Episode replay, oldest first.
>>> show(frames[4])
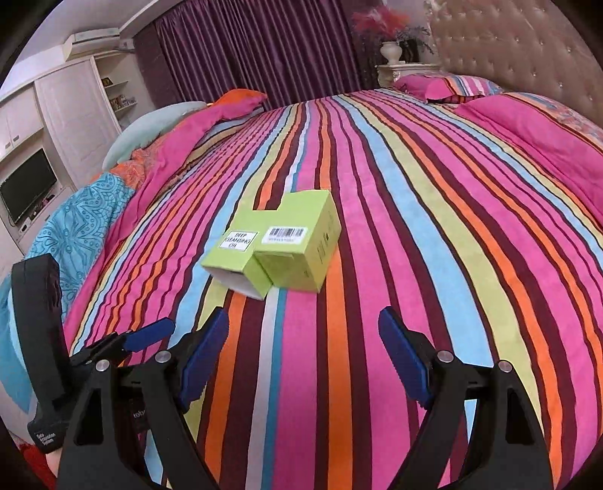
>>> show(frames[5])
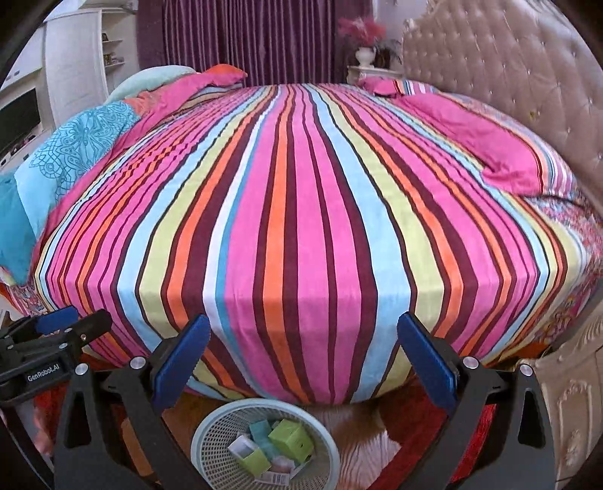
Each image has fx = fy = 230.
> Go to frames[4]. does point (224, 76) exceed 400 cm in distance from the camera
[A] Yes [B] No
[B]
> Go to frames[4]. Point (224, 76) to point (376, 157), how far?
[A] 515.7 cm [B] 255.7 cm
[B]
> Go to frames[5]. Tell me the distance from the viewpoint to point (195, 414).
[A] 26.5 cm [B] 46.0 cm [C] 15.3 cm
[B]
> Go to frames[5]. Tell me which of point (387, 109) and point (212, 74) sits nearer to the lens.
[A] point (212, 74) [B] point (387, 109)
[B]
